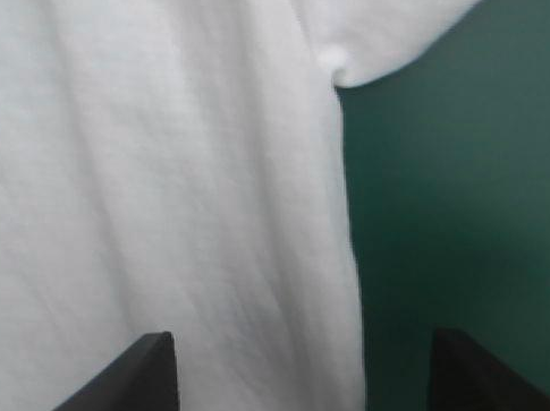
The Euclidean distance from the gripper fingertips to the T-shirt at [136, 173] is 5.9 cm.
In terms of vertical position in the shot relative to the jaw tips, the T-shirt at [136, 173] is further up.
